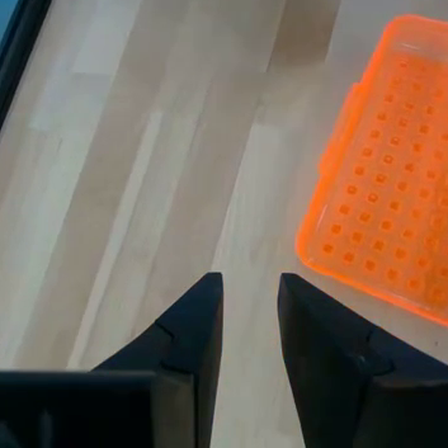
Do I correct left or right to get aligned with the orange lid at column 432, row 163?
right
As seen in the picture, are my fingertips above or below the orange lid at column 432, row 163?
below
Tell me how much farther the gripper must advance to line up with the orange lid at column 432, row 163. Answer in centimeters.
21.9
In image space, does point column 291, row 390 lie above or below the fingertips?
below
